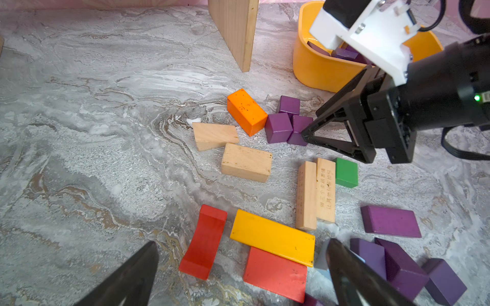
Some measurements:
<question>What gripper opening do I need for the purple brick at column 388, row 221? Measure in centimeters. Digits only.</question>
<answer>3.0</answer>
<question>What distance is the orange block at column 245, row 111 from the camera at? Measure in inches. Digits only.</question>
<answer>9.5</answer>
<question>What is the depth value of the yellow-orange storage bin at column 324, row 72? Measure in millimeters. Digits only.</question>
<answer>272</answer>
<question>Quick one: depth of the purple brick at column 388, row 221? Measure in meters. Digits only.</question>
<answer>0.206</answer>
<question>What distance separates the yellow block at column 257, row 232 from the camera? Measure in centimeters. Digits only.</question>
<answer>18.6</answer>
